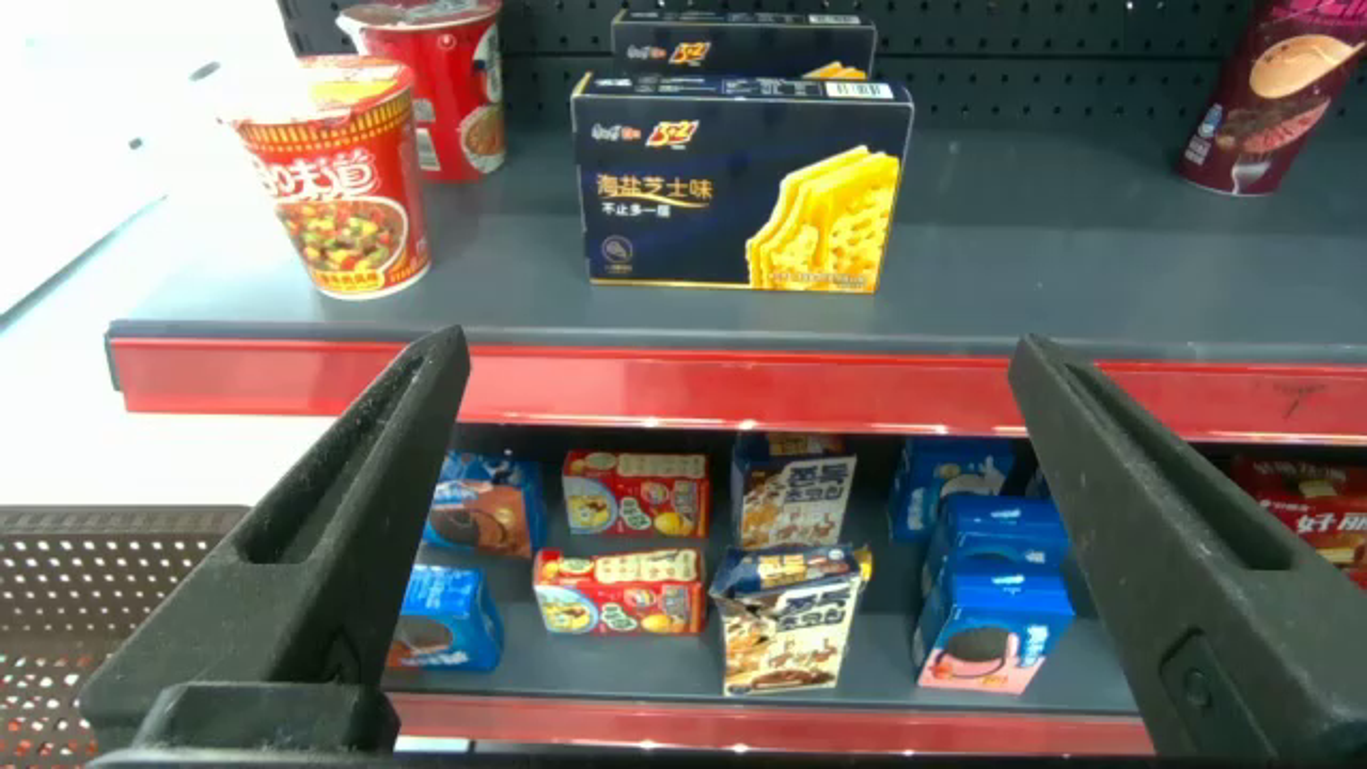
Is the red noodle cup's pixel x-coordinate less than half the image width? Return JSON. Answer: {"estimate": "yes"}
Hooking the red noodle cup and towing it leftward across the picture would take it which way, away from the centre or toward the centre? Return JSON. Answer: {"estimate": "away from the centre"}
